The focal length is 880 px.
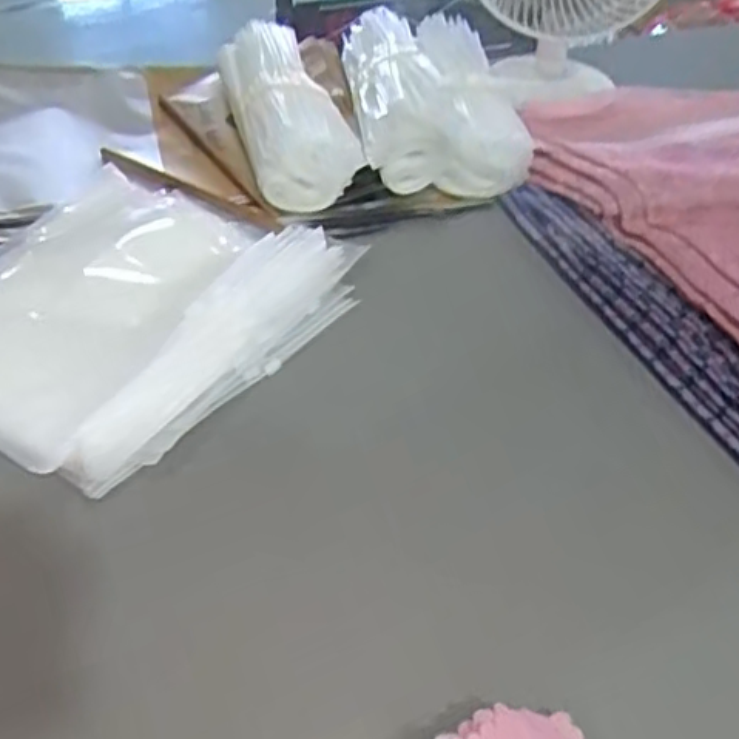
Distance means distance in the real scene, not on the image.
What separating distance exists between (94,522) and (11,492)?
0.167 feet

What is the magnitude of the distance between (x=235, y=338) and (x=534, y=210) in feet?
0.90

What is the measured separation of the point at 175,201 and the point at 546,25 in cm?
36.7

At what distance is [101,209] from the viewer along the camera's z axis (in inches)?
25.60

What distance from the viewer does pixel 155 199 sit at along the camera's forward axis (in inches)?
26.38

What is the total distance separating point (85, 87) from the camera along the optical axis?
79.5 cm

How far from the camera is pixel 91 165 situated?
0.71 m

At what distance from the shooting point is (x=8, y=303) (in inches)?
23.40

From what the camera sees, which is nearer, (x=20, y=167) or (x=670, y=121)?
(x=20, y=167)

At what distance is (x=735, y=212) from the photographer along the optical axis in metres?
0.62

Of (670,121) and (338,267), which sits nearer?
(338,267)

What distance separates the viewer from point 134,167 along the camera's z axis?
0.72 m

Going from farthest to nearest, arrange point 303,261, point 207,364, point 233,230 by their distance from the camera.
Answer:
point 233,230, point 303,261, point 207,364

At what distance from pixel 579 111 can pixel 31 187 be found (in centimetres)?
46.9

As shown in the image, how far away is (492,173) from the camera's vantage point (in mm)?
709

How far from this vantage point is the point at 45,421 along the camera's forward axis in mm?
503

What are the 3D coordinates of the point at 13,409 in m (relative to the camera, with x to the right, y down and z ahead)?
(-0.209, 0.023, 0.515)

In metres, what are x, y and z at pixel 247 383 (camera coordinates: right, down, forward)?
(-0.078, 0.009, 0.562)

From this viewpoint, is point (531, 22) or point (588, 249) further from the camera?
point (531, 22)

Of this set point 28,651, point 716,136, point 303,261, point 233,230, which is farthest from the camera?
point 716,136

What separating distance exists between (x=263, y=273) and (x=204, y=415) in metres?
0.10

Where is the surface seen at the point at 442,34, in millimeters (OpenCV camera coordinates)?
(70, -323, 850)

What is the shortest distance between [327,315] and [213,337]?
0.09m
